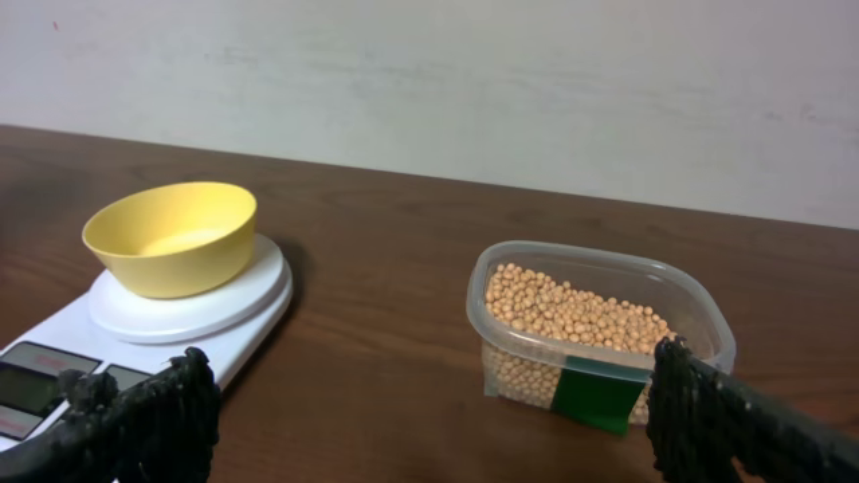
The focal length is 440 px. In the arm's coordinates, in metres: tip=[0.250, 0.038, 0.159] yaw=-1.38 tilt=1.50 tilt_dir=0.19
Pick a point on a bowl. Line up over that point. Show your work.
Bowl: pixel (168, 236)
Going straight down, the gripper lands: below the image
Offset right in the image ≈ -0.222 m
Offset up in the image ≈ 0.261 m
Image right, in the arm's axes = (cos(yaw), sin(yaw)) = (cos(-1.38), sin(-1.38)) = (0.190, -0.982)
Image up, in the arm's axes = (-sin(yaw), cos(yaw)) = (0.982, 0.190)
Move = offset right × image right + offset up × image up = -0.222 × (0.190, -0.982) + 0.261 × (0.982, 0.190) = (0.214, 0.268) m
New position = tip + move = (0.250, 0.038) + (0.214, 0.268) = (0.464, 0.306) m
Length of the move = √(0.214² + 0.268²) = 0.343 m
Already lined up (within 0.02 m)? 0.343 ≥ 0.02, so no
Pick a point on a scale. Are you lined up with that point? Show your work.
Scale: pixel (117, 333)
Going straight down, the gripper lands: below the image
Offset right in the image ≈ -0.213 m
Offset up in the image ≈ 0.164 m
Image right, in the arm's axes = (cos(yaw), sin(yaw)) = (cos(-1.38), sin(-1.38)) = (0.190, -0.982)
Image up, in the arm's axes = (-sin(yaw), cos(yaw)) = (0.982, 0.190)
Move = offset right × image right + offset up × image up = -0.213 × (0.190, -0.982) + 0.164 × (0.982, 0.190) = (0.121, 0.240) m
New position = tip + move = (0.250, 0.038) + (0.121, 0.240) = (0.371, 0.278) m
Length of the move = √(0.121² + 0.240²) = 0.269 m
Lined up (within 0.02 m)? 0.269 ≥ 0.02, so no
